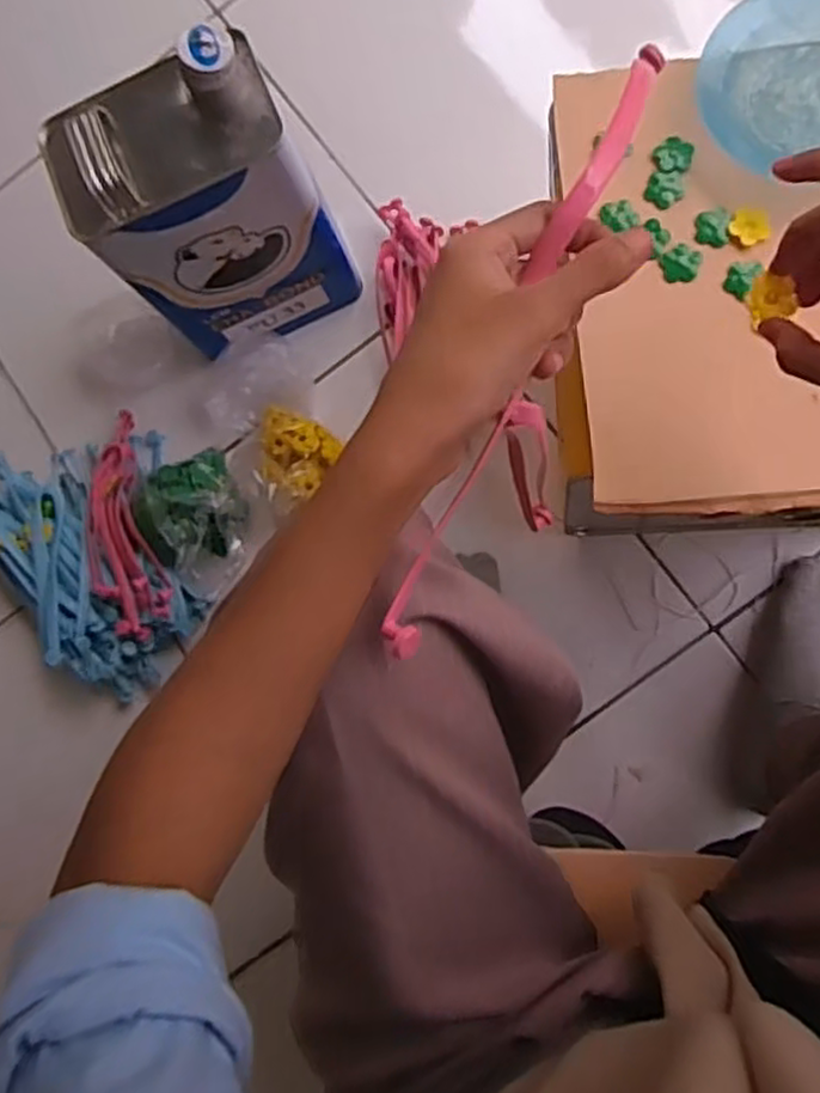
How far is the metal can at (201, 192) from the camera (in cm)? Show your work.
Endpoints: (188, 31), (323, 318)
True span: about 26.2 cm
Apparent span = sqrt((323 - 188)^2 + (318 - 31)^2) = 317 px
Focal length: about 810 px
Depth = focal length * true span / apparent span = 810 * 26.2 / 317 = 66.9 cm
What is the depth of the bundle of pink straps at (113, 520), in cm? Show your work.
Endpoints: (103, 447), (148, 642)
True span: about 18.6 cm
Apparent span = sqrt((148 - 103)^2 + (642 - 447)^2) = 200 px
Depth = focal length * true span / apparent span = 810 * 18.6 / 200 = 75.3 cm
